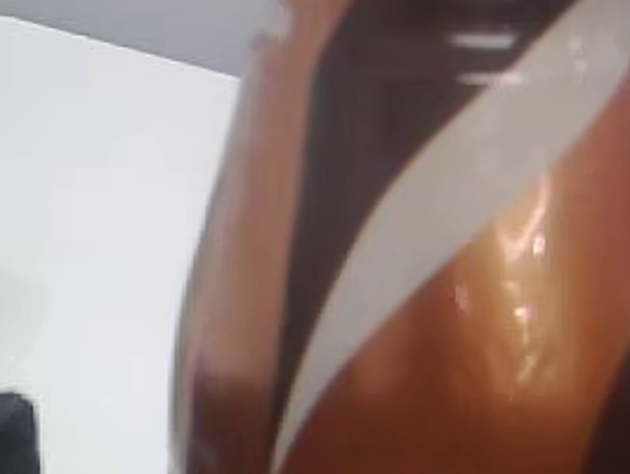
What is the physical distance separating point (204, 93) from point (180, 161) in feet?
0.30

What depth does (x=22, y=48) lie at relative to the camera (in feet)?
2.59

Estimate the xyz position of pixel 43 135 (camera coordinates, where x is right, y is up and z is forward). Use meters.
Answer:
(-0.162, 0.061, 0.699)

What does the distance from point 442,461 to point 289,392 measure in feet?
0.04

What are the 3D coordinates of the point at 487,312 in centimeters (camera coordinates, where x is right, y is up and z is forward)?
(1.4, -0.6, 9.2)

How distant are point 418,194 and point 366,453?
21mm

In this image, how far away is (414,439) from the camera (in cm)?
9.2

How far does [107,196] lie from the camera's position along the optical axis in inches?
25.72

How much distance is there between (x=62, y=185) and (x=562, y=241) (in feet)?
1.93

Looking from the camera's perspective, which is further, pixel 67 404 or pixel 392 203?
pixel 67 404

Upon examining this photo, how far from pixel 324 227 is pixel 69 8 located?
31.71 inches

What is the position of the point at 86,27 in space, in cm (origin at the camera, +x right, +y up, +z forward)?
(-17.1, 15.7, 86.5)

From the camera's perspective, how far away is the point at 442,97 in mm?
92

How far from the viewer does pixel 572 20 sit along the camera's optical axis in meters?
0.09

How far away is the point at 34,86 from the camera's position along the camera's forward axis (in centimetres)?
74.9

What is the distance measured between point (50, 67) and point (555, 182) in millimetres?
715

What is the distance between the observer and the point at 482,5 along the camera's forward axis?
0.302 feet

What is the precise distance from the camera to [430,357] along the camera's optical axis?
0.09 metres

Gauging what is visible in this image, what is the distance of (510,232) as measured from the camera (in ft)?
0.30

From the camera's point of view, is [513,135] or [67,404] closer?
[513,135]
